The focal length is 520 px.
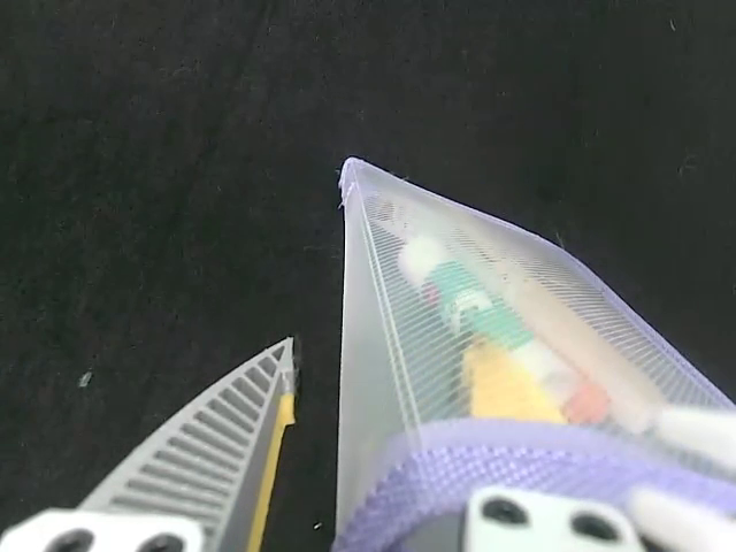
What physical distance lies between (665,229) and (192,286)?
0.878ft

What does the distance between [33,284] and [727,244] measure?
1.259ft

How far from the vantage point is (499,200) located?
0.292 meters

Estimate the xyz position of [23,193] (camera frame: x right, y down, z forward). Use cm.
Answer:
(-17.6, -4.1, 26.7)

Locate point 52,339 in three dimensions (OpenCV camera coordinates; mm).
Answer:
(-161, 33, 266)

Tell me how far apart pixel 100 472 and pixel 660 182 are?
0.345 m

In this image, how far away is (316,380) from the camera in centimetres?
28.0

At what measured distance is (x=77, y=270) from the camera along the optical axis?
269 millimetres

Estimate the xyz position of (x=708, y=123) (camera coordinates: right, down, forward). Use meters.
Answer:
(0.201, -0.089, 0.306)

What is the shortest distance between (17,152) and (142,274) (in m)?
0.088

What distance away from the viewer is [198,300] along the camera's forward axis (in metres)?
0.274

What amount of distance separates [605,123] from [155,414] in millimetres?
294

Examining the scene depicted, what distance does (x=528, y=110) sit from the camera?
29.5cm

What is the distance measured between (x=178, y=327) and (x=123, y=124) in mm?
110

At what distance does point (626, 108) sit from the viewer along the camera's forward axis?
0.986ft

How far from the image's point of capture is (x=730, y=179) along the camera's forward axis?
1.005 ft

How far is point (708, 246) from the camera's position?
0.304m

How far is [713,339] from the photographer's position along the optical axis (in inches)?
11.91
